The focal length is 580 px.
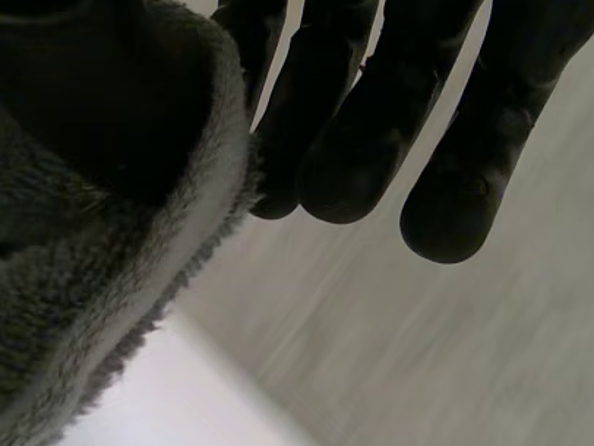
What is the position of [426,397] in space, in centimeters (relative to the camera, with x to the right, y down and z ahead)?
(13.2, 17.8, 58.5)

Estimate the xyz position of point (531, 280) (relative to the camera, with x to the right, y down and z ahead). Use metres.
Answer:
(0.225, 0.056, 0.563)

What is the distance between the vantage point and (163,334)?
2.187 ft

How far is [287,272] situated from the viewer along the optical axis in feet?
2.225

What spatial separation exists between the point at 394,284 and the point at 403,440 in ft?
0.534

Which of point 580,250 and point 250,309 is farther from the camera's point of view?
point 250,309

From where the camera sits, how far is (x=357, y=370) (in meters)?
0.621

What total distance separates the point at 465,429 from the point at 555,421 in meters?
0.081

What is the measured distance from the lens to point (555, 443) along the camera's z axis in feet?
1.736

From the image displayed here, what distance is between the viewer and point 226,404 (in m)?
0.607

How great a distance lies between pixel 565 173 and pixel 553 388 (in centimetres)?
20.4

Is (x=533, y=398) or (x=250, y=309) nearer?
(x=533, y=398)

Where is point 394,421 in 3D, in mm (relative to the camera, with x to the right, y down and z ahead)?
(101, 208, 594)

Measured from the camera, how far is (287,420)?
25.37 inches

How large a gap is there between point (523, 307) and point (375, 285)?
0.490 ft

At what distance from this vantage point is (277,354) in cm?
66.5

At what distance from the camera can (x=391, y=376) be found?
60.4cm

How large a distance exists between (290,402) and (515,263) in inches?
11.23

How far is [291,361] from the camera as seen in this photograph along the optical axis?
0.655 meters

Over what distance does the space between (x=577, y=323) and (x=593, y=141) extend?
6.81 inches
